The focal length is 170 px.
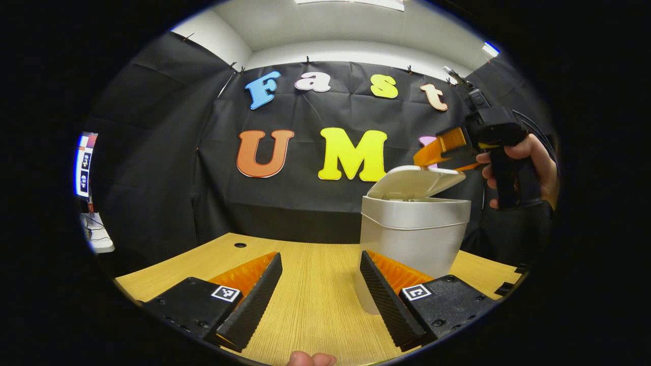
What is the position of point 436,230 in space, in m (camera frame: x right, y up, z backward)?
(0.165, -0.071, -0.188)

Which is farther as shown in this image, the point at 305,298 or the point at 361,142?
the point at 361,142

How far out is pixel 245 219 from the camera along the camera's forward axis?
2.222 ft

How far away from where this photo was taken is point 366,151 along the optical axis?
0.714 meters

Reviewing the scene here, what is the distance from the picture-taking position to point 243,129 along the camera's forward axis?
2.334 feet

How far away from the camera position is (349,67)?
2.406ft

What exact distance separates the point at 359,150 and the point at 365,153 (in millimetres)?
31

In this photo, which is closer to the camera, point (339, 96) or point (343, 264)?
point (343, 264)

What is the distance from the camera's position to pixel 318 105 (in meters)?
0.725

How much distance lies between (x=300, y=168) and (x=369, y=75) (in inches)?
30.33

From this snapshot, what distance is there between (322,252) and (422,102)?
1.040 m

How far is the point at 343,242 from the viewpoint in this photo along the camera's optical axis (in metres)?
0.676

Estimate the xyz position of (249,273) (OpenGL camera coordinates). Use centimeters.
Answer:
(-5.5, -7.3, -9.6)

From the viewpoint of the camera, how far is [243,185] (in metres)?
0.685

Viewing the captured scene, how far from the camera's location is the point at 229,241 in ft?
1.758

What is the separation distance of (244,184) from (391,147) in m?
0.722

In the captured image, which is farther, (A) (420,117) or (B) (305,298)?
(A) (420,117)

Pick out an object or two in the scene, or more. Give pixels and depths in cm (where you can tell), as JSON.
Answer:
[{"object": "white desktop bin", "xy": [412, 239], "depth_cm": 18.9}, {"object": "wooden table", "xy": [315, 305], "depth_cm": 25.7}, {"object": "small white side table", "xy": [99, 240]}, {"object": "monitor", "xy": [84, 165]}]
